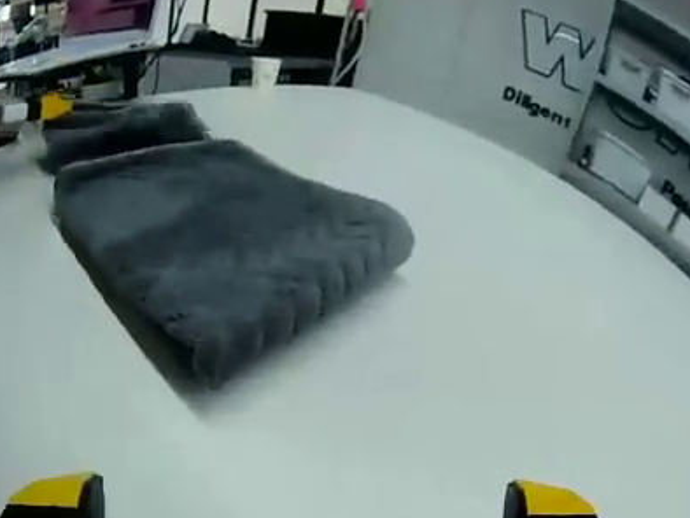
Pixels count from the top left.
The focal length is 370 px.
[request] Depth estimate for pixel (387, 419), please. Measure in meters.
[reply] about 0.176 meters
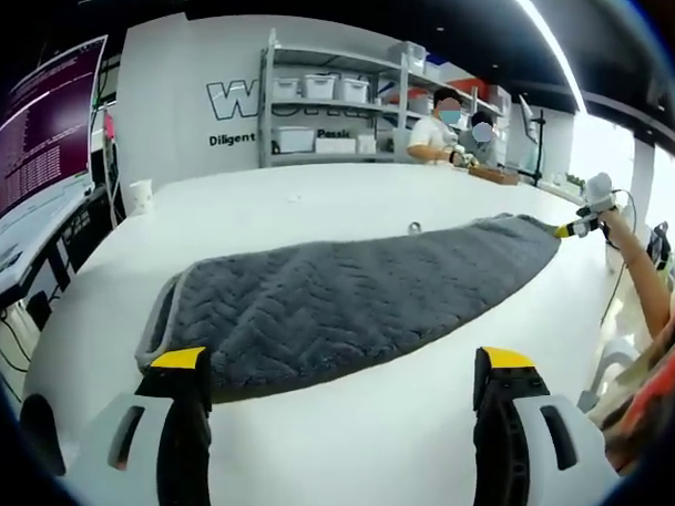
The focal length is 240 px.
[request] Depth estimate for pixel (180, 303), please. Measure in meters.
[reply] about 0.179 meters
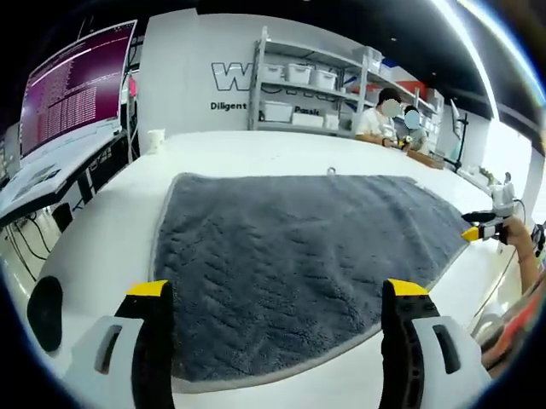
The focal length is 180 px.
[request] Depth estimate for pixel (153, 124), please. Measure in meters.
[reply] about 1.927 meters
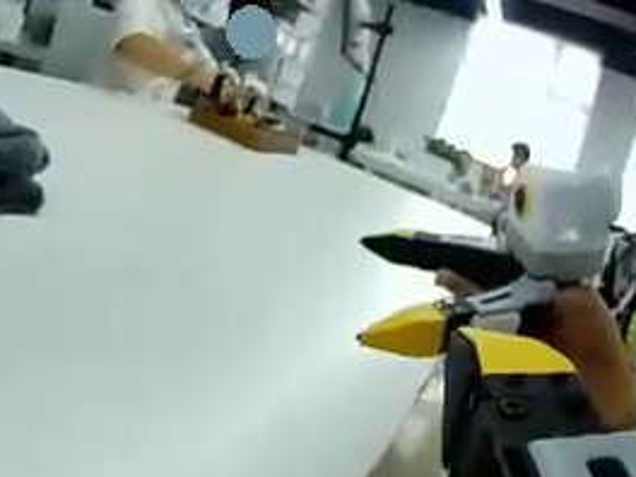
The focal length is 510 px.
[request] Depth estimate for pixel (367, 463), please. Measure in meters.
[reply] about 0.303 meters
